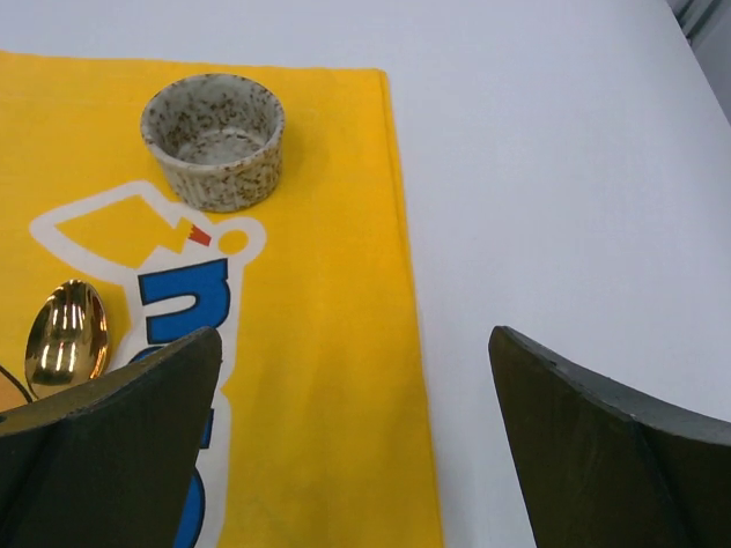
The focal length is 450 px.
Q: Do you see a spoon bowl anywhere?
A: yes
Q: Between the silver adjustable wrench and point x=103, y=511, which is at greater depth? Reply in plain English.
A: There isn't a silver adjustable wrench in this view.
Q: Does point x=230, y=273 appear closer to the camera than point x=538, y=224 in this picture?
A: yes
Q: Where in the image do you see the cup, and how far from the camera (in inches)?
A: x=213, y=140, 11 inches
